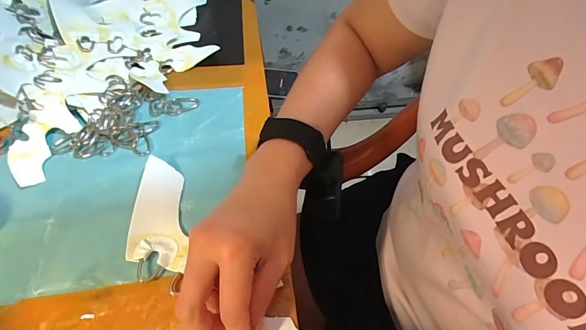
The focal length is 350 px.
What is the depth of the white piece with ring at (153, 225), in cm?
31.1
